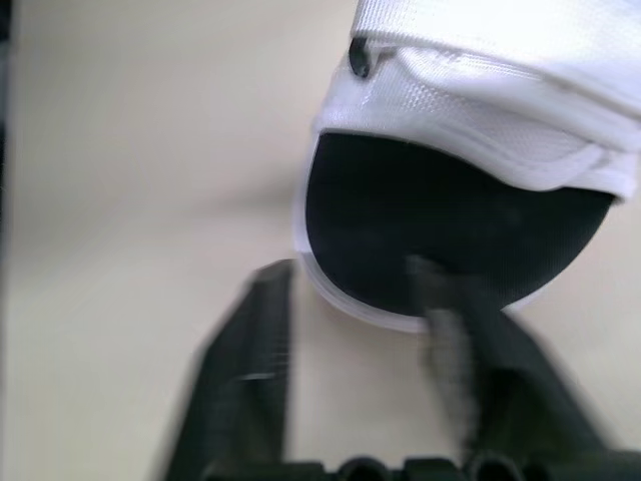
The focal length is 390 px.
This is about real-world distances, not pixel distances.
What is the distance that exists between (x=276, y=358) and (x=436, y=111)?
63 millimetres

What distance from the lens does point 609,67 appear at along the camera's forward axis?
0.081m

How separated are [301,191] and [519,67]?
0.069 metres

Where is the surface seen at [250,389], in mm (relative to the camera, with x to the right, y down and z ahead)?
(-11, 23, 62)

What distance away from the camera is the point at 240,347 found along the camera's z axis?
67mm

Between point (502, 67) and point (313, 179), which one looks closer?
point (502, 67)

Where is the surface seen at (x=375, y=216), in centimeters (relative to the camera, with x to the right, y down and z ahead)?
(1.4, -0.6, 10.1)

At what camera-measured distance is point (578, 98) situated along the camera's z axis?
0.271ft

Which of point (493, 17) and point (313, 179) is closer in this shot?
point (493, 17)

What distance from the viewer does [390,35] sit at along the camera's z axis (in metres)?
0.086

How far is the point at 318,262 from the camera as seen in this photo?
10.4 centimetres

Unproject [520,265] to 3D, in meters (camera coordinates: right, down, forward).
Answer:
(0.049, 0.006, 0.097)

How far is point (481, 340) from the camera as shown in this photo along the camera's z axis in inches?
2.63

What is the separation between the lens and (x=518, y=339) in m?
0.068

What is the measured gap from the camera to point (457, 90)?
0.084 meters

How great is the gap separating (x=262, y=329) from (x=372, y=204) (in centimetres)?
4.5

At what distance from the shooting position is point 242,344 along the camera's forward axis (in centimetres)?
6.8

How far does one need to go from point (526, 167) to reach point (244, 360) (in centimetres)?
7.1

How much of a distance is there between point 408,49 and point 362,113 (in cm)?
1.7

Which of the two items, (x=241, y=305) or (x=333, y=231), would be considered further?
(x=333, y=231)

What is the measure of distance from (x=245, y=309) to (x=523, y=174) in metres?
0.067
